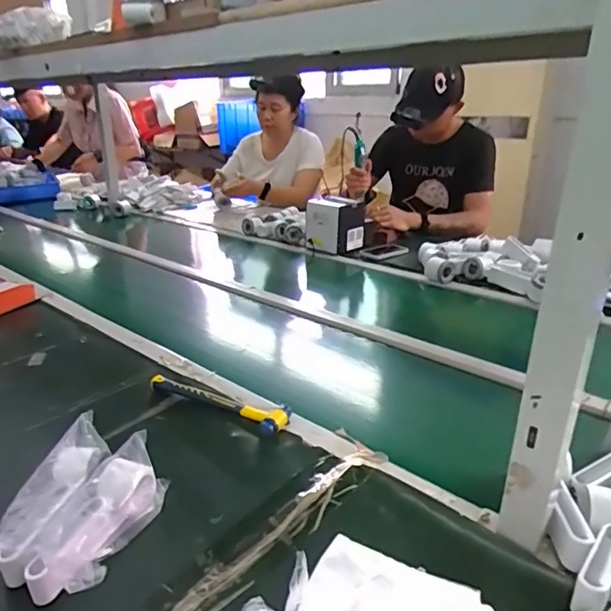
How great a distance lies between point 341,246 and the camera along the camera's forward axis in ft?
4.796

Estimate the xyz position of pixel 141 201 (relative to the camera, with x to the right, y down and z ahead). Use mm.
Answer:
(-674, -424, 2053)

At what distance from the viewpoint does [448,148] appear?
1.749m

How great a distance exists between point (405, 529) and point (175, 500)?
27.1 centimetres

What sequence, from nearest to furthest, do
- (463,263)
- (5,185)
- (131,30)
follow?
(131,30), (463,263), (5,185)

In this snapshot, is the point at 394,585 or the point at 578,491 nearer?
the point at 394,585

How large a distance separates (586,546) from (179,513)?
42.1 centimetres

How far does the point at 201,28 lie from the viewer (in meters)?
0.645

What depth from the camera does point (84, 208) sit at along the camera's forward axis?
83.41 inches

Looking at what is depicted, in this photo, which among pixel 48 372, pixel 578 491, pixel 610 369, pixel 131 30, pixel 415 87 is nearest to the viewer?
pixel 578 491

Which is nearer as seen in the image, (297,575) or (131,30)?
(297,575)

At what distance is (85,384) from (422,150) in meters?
1.372

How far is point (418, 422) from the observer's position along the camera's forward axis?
1966 millimetres

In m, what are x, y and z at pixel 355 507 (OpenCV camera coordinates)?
(0.056, 0.228, 0.579)

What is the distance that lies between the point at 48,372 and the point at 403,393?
1.421 m

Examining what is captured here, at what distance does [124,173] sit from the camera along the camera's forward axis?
255.9 centimetres

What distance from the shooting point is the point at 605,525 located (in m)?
0.517

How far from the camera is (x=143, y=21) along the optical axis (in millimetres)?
684

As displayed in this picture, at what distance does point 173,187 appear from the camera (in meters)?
2.167

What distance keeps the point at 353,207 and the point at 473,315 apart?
82.5 centimetres

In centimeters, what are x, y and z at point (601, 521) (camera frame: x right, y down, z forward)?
(29.6, 21.7, 53.0)

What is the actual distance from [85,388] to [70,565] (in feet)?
1.339

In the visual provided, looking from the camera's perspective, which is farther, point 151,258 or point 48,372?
point 151,258
